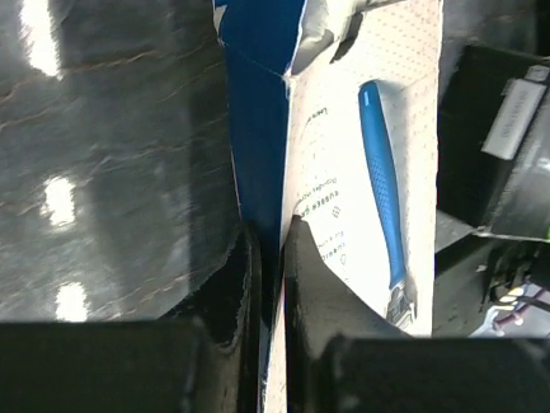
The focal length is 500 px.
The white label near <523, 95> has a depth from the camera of 25 centimetres.
